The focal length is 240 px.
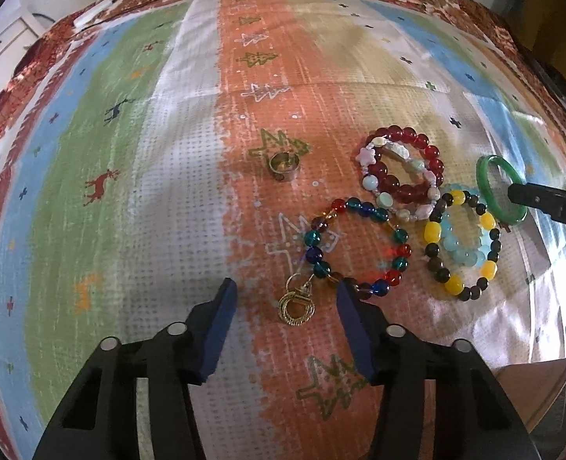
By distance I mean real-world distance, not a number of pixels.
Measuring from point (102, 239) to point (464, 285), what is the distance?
246mm

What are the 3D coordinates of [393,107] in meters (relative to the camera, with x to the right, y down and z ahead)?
(0.101, -0.113, 0.185)

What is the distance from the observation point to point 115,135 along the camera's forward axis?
15.9 cm

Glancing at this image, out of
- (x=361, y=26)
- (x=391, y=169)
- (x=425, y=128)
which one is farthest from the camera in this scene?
(x=361, y=26)

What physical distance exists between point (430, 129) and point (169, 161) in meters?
0.22

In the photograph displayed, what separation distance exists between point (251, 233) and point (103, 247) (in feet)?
0.33

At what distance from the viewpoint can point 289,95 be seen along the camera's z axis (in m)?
0.18

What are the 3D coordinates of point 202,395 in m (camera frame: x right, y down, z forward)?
(-0.042, 0.086, 0.098)

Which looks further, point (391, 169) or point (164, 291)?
point (391, 169)

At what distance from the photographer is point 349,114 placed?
177 mm

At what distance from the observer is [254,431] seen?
0.303ft

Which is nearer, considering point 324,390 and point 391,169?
point 324,390

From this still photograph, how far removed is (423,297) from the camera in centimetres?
12.5

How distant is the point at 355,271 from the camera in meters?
0.13

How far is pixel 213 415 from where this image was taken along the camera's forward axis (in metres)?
0.09

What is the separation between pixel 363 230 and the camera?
14.0cm

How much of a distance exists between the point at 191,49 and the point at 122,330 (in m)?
0.30

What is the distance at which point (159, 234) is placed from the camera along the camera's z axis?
0.426ft

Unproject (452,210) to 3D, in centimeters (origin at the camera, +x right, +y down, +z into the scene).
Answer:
(12.9, -1.4, 14.9)

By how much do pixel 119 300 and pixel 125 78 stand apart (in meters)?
0.25

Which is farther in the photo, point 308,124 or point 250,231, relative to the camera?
point 308,124

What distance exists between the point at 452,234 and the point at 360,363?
0.12 metres

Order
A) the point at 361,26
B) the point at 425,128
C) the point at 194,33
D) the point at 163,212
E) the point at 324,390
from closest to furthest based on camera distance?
the point at 324,390, the point at 163,212, the point at 425,128, the point at 194,33, the point at 361,26
